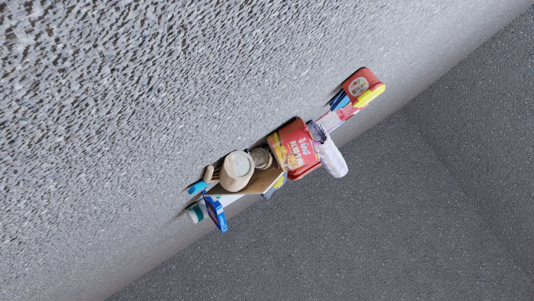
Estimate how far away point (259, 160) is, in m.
1.111
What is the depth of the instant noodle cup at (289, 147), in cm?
106.1
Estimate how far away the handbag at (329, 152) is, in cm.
125.8
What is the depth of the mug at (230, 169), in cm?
99.1
